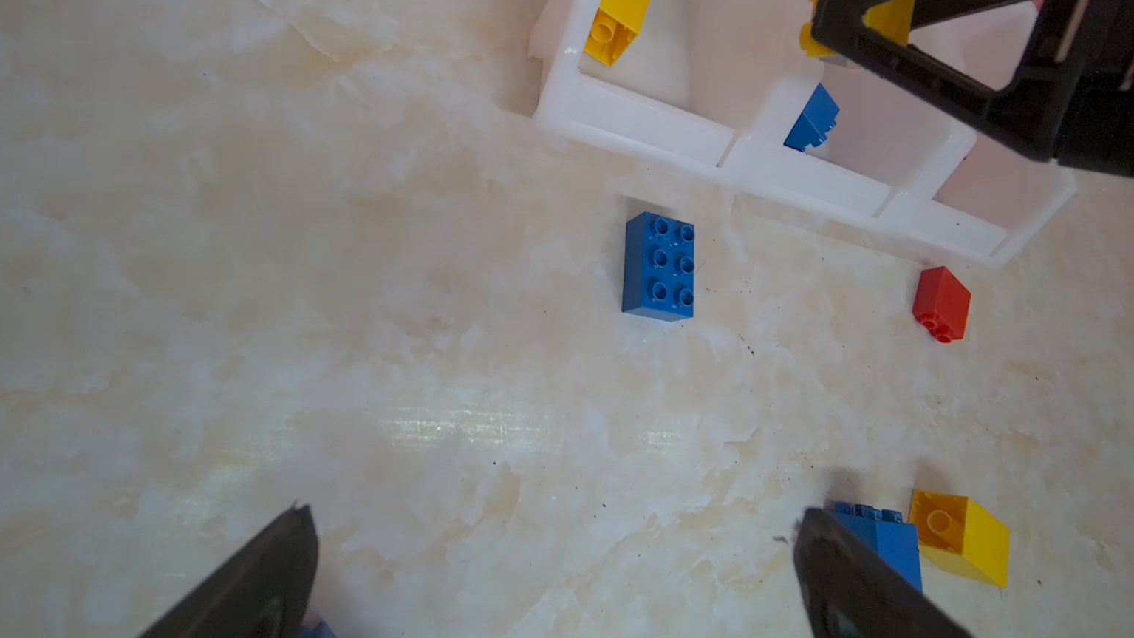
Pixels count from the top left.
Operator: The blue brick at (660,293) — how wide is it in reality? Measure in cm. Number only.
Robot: 3.7
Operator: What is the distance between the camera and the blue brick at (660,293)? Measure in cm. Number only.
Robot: 25.1
